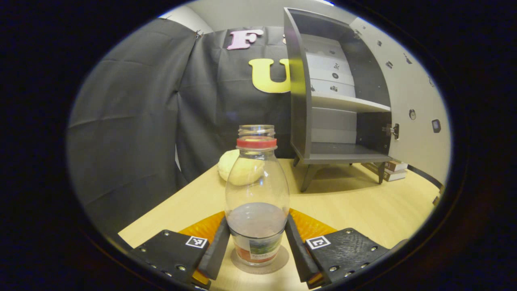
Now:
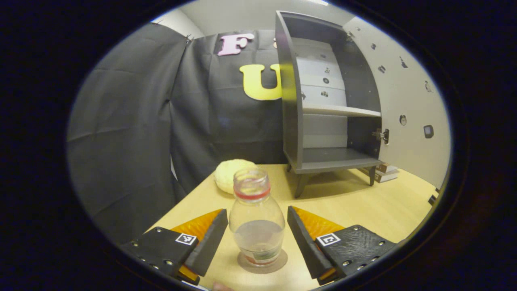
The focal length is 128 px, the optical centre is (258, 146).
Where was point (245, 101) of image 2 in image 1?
[253, 93]
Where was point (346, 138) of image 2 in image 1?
[355, 134]
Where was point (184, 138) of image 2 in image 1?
[190, 128]
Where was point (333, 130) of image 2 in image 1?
[342, 125]
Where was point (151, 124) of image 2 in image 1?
[158, 113]
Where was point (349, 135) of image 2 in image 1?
[358, 131]
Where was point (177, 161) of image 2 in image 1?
[181, 151]
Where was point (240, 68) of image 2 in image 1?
[250, 62]
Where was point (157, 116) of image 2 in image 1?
[164, 106]
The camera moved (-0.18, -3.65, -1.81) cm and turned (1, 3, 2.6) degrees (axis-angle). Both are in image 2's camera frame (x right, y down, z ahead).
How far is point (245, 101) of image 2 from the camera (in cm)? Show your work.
In image 1: (253, 93)
Lens distortion: too large to triangulate
Depth by eye ~ 76.0 cm
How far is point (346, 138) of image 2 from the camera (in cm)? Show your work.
In image 1: (355, 134)
Lens distortion: too large to triangulate
Depth by eye ~ 60.4 cm
